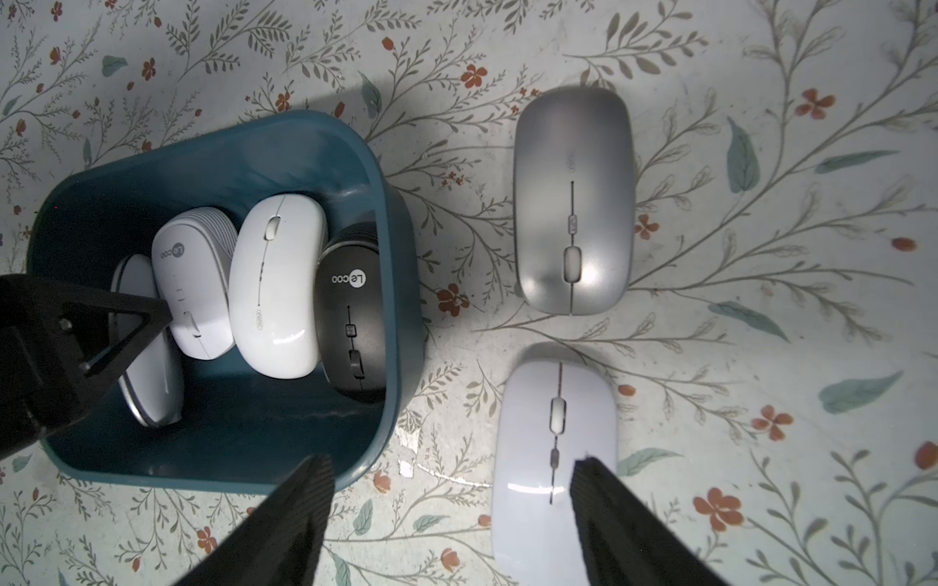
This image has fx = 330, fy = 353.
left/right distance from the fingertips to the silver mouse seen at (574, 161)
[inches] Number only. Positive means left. -2
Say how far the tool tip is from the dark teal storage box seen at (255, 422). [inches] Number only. 7
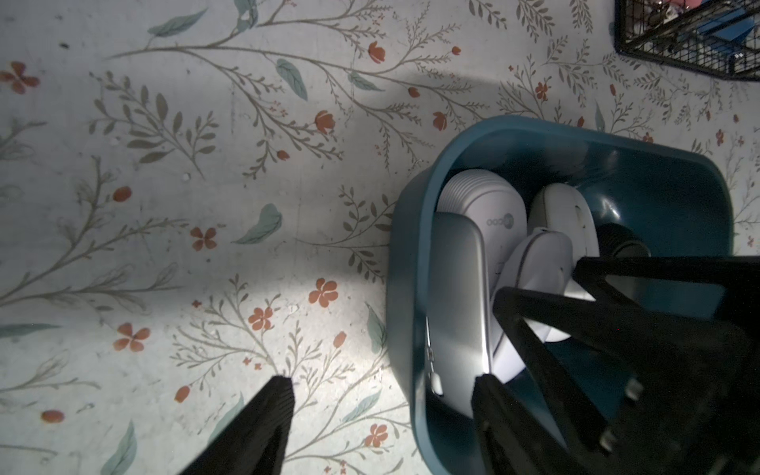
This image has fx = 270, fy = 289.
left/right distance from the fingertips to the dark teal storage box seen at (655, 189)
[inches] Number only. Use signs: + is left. -8
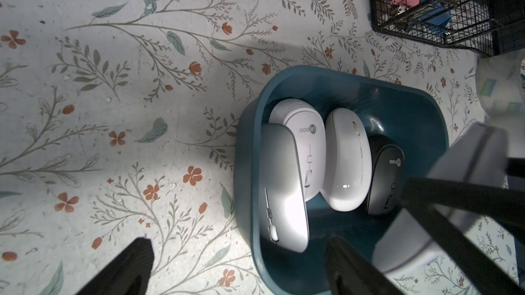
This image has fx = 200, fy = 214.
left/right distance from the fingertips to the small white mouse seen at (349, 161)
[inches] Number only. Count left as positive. -5
